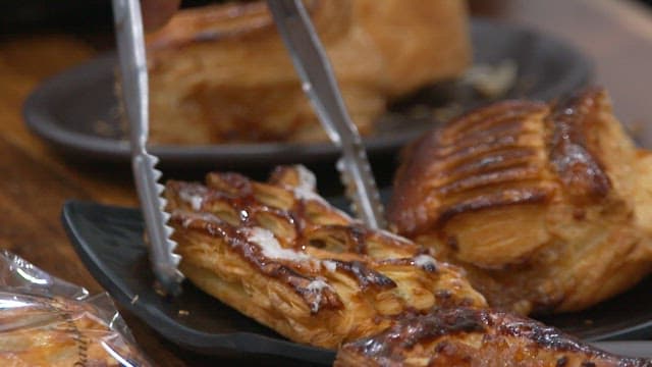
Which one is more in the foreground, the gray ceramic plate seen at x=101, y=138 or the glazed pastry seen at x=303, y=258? The glazed pastry.
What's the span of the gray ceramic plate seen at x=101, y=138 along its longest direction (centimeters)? Approximately 24.6 cm.
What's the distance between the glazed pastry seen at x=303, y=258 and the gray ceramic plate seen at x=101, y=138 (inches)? Approximately 7.9 in.
